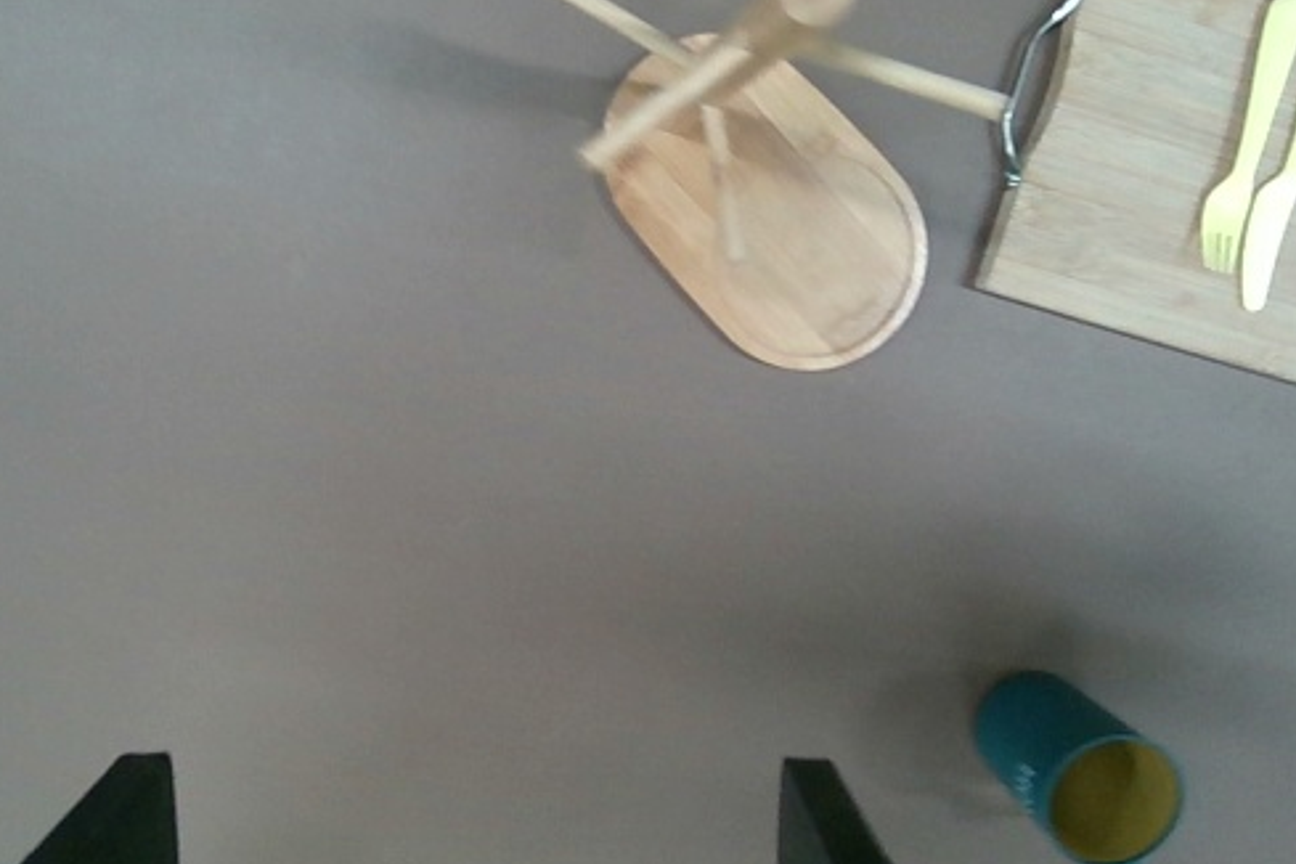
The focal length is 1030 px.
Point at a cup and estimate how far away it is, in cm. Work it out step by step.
Location: (1101, 788)
Edge pixels: (1038, 822), (1112, 715)
Size in the image = sqrt((1112 - 1038)^2 + (822 - 715)^2) = 130 px
True size ≈ 7.5 cm
Depth = focal length * true size / size in the image = 1030 * 7.5 / 130 = 59.4 cm
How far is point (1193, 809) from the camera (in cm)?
68.5
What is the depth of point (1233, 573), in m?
0.659
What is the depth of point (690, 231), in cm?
60.4
